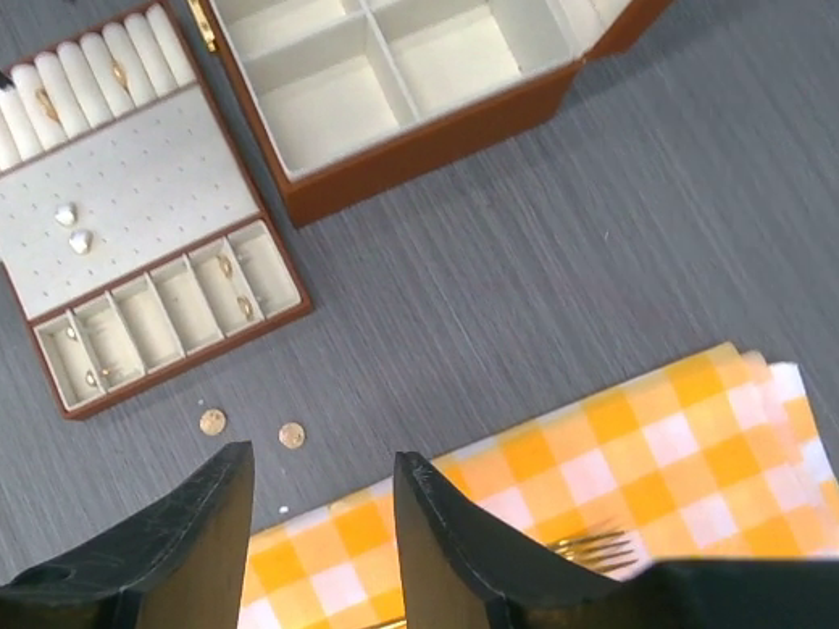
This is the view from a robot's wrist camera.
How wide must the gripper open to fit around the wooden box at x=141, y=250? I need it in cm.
About 15.2 centimetres.
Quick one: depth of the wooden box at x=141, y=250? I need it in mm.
About 363 millimetres.
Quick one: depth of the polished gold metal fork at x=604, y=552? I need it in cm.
About 35.5 centimetres.
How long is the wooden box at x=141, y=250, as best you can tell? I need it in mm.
About 213 millimetres.
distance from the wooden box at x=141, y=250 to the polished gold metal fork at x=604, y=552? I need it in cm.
About 31.5 centimetres.
